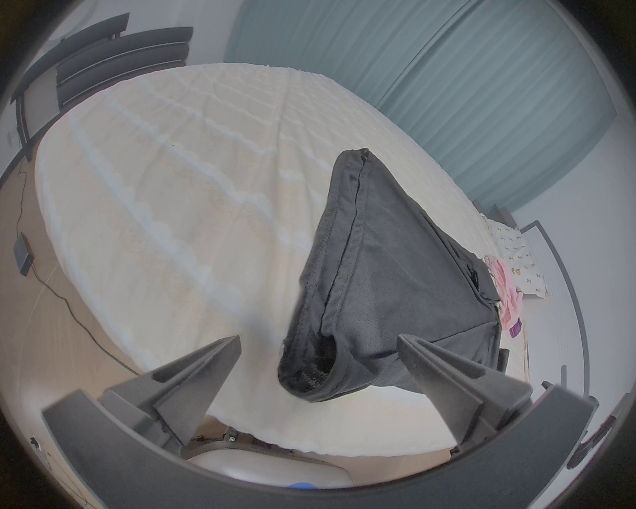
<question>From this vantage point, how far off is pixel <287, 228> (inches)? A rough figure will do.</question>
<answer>6</answer>
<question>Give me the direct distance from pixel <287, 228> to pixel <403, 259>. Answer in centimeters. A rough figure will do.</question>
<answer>16</answer>
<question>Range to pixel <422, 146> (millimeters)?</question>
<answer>1174</answer>
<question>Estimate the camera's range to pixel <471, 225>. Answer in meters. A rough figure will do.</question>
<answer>0.64</answer>
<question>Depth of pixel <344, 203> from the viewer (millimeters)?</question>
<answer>210</answer>
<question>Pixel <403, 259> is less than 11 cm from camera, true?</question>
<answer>No.</answer>
